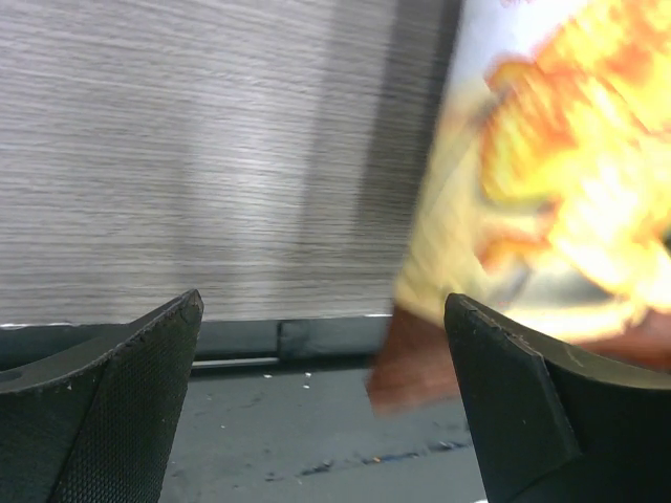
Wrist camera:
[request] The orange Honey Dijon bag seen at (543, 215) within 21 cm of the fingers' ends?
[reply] Yes.
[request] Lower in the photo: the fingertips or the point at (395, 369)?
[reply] The point at (395, 369).
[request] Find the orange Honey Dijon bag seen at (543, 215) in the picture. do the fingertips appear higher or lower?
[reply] Lower.
